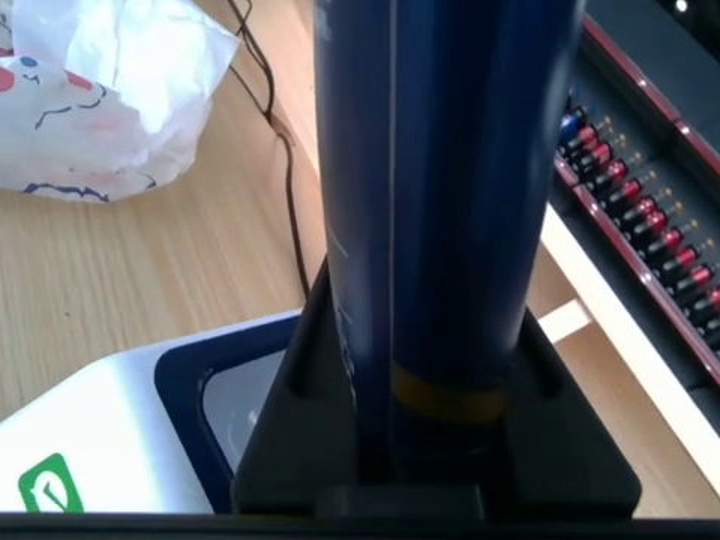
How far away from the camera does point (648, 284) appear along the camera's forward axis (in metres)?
1.74

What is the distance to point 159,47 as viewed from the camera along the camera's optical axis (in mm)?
282

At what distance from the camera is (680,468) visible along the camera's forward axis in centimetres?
30.4

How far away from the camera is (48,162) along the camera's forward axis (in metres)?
0.20

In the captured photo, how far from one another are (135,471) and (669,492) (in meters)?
0.33

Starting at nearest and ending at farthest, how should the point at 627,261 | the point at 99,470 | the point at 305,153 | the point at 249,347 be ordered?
the point at 99,470
the point at 249,347
the point at 305,153
the point at 627,261

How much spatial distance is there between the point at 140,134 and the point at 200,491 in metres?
0.17

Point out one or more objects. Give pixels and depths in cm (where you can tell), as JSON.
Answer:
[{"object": "blue tube", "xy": [441, 180]}, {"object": "scanner", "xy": [119, 450], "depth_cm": 12.8}]

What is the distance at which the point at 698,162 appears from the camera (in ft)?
5.92

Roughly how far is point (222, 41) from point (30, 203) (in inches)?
5.77

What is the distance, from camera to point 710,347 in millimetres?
1635

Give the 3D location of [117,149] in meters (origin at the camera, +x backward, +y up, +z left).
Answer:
(-0.224, 0.055, 0.110)

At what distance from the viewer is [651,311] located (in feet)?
5.83

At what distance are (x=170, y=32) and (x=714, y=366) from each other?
74.87 inches

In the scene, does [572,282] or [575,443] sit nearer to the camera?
[575,443]

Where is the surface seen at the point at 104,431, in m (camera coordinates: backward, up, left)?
(-0.131, -0.043, 0.068)

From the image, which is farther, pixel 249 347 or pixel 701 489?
pixel 701 489

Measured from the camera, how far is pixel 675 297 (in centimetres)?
171.5
